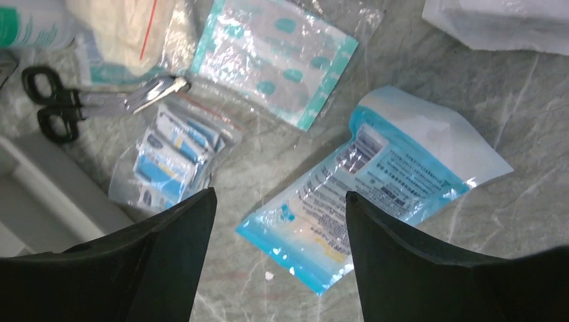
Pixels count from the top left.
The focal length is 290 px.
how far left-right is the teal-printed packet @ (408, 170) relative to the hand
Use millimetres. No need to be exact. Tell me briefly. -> 79 mm right, roughly.
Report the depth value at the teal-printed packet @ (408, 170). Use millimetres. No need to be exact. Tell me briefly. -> The camera is 180 mm from the teal-printed packet @ (408, 170).
